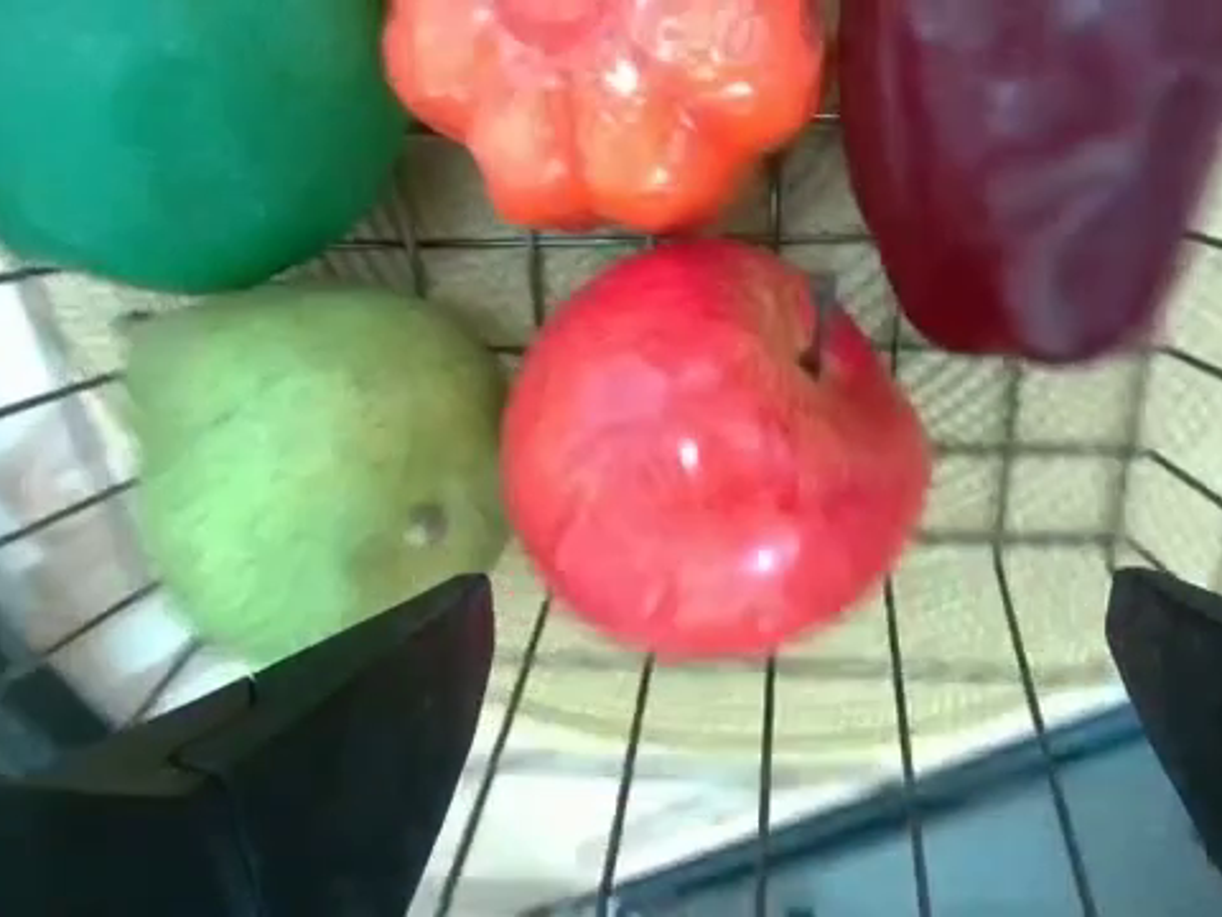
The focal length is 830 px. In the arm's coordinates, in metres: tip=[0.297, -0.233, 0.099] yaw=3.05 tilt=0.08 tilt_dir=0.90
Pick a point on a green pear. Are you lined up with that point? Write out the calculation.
Green pear: pixel (311, 472)
Spot straight below the gripper: (796, 534)
Error right in the picture ≈ -0.087 m
Error up in the picture ≈ 0.001 m
Picture right, in the arm's axes = (cos(yaw), sin(yaw)) = (cos(3.05), sin(3.05)) = (-0.996, 0.091)
Picture up, in the arm's axes = (-sin(yaw), cos(yaw)) = (-0.091, -0.996)
Move = error right × picture right + error up × picture up = -0.087 × (-0.996, 0.091) + 0.001 × (-0.091, -0.996) = (0.087, -0.009) m
Goal = tip + move = (0.297, -0.233) + (0.087, -0.009) = (0.384, -0.242) m
Length of the move = √(0.087² + (-0.009)²) = 0.087 m
Lined up (within 0.02 m)? 0.087 ≥ 0.02, so no
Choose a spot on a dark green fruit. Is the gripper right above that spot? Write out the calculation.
Dark green fruit: pixel (159, 128)
Spot straight below the gripper: (796, 534)
Error right in the picture ≈ -0.103 m
Error up in the picture ≈ 0.059 m
Picture right, in the arm's axes = (cos(yaw), sin(yaw)) = (cos(3.05), sin(3.05)) = (-0.996, 0.091)
Picture up, in the arm's axes = (-sin(yaw), cos(yaw)) = (-0.091, -0.996)
Move = error right × picture right + error up × picture up = -0.103 × (-0.996, 0.091) + 0.059 × (-0.091, -0.996) = (0.097, -0.068) m
Goal = tip + move = (0.297, -0.233) + (0.097, -0.068) = (0.394, -0.301) m
Length of the move = √(0.097² + (-0.068)²) = 0.118 m
Lined up (within 0.02 m)? 0.118 ≥ 0.02, so no
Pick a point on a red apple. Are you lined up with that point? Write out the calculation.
Red apple: pixel (716, 447)
Spot straight below the gripper: (796, 534)
Error right in the picture ≈ -0.013 m
Error up in the picture ≈ 0.013 m
Picture right, in the arm's axes = (cos(yaw), sin(yaw)) = (cos(3.05), sin(3.05)) = (-0.996, 0.091)
Picture up, in the arm's axes = (-sin(yaw), cos(yaw)) = (-0.091, -0.996)
Move = error right × picture right + error up × picture up = -0.013 × (-0.996, 0.091) + 0.013 × (-0.091, -0.996) = (0.012, -0.014) m
Goal = tip + move = (0.297, -0.233) + (0.012, -0.014) = (0.309, -0.247) m
Length of the move = √(0.012² + (-0.014)²) = 0.018 m
Lined up (within 0.02 m)? 0.018 < 0.02, so yes
